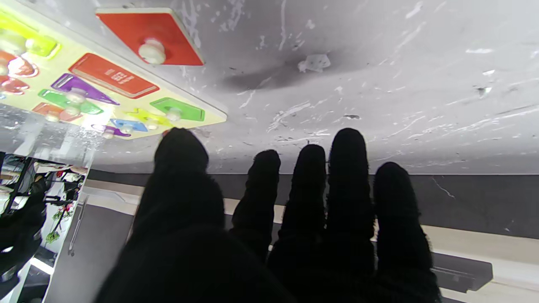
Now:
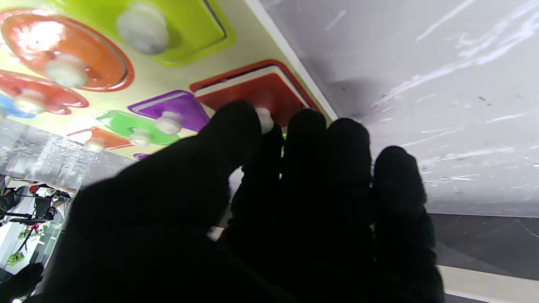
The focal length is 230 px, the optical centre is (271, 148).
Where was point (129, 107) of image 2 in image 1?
[51, 86]
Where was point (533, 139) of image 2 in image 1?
[309, 96]
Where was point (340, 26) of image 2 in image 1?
[108, 33]
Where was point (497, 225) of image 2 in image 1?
[413, 182]
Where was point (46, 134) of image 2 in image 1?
[23, 112]
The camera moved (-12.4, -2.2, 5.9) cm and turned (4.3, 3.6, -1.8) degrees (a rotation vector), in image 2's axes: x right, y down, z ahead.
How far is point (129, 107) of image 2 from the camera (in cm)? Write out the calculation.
In image 1: (51, 86)
Lens distortion: small
With the camera's turn undone = (51, 86) rotated by (-4.3, -3.6, 1.8) degrees = (28, 93)
Disparity in x = 28 - 129 = -101 px
Pixels from centre = 28 - 271 = -243 px
Depth = (focal length * move right - pixels from centre * move ahead) / disparity = (230 * (-12.4) - (-243) * 5.9) / (-101) = (-2852 - (-1433.7)) / (-101) = -1418.3 / (-101) = 14.0 cm
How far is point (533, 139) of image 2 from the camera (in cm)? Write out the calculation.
In image 1: (309, 96)
Lens distortion: too large to triangulate
Depth by eye ≈ 12.2 cm
